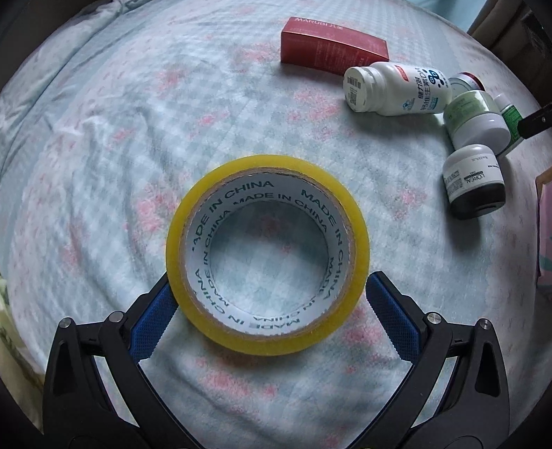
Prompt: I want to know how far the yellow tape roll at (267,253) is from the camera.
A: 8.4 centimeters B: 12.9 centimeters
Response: B: 12.9 centimeters

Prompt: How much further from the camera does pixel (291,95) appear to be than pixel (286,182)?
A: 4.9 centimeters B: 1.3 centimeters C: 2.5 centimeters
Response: A: 4.9 centimeters

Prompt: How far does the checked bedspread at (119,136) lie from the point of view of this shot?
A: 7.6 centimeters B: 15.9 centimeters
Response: B: 15.9 centimeters

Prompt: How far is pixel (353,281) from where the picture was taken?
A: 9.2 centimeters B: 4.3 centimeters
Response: A: 9.2 centimeters

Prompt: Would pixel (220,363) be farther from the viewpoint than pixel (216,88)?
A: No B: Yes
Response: A: No

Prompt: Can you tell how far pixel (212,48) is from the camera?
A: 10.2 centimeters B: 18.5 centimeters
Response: B: 18.5 centimeters

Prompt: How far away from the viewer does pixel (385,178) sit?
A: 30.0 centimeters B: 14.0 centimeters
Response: B: 14.0 centimeters

